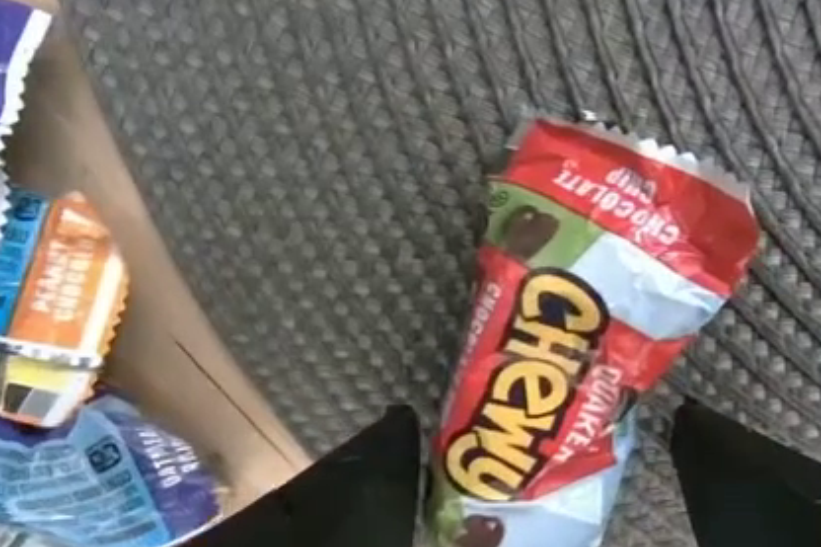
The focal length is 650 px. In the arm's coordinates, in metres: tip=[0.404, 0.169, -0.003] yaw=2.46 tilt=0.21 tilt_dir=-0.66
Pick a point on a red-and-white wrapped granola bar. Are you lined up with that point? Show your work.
Red-and-white wrapped granola bar: at (565, 354)
Going straight down, the gripper lands at: (566, 436)
Gap right in the image ≈ 0.000 m
Gap up in the image ≈ 0.023 m
Image right, in the arm's axes = (cos(yaw), sin(yaw)) = (cos(2.46), sin(2.46)) = (-0.777, 0.630)
Image up, in the arm's axes = (-sin(yaw), cos(yaw)) = (-0.630, -0.777)
Move = gap right · image right + gap up · image up = 0.000 · (-0.777, 0.630) + 0.023 · (-0.630, -0.777) = (-0.014, -0.018) m
Goal = tip + move = (0.404, 0.169) + (-0.014, -0.018) = (0.390, 0.151) m
Distance to move = √((-0.014)² + (-0.018)²) = 0.023 m
Lined up (within 0.02 m)? 0.023 ≥ 0.02, so no
